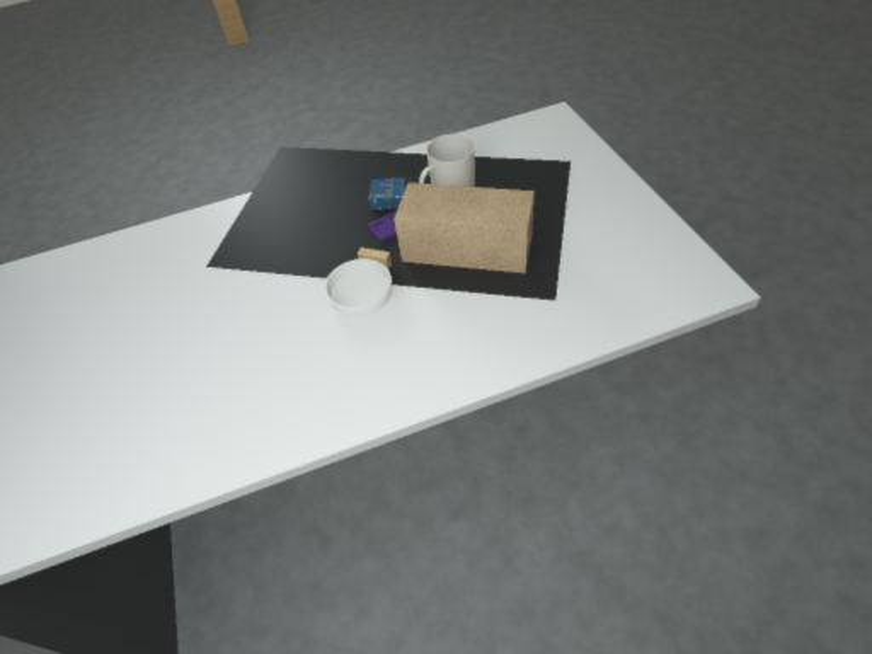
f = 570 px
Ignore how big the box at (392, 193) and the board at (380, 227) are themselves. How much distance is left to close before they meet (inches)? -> 0.6 inches
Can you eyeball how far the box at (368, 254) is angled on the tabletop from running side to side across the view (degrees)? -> 18°
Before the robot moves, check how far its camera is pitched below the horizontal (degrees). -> 51°
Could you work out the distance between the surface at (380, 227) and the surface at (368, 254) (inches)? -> 4.2 inches
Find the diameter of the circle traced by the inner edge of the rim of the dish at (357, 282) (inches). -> 4.6 inches
